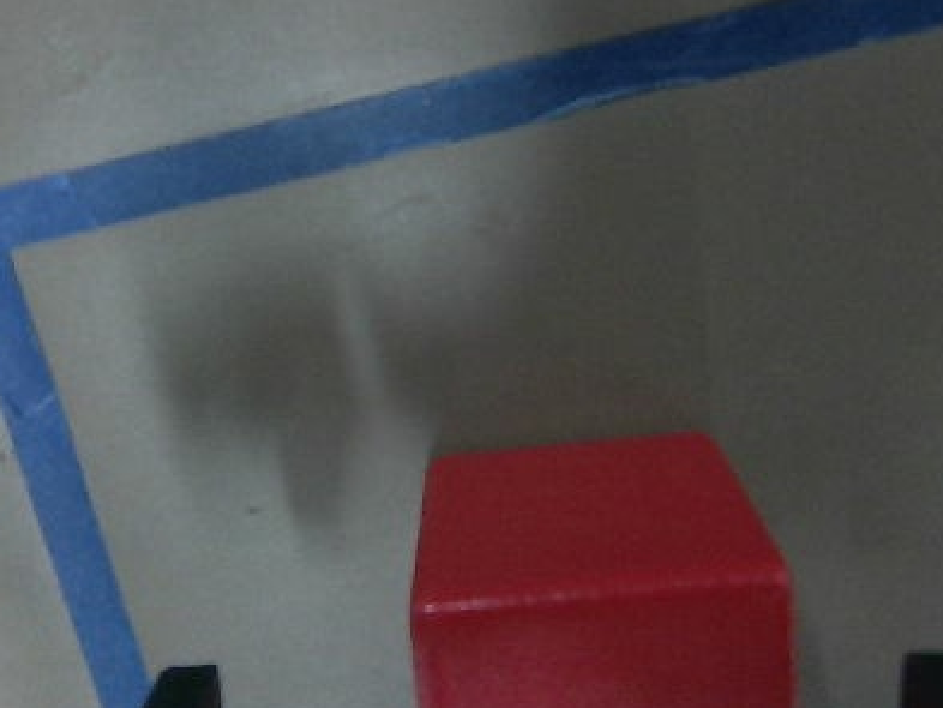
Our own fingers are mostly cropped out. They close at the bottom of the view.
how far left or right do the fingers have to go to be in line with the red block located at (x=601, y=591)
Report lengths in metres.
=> right: 0.005 meters
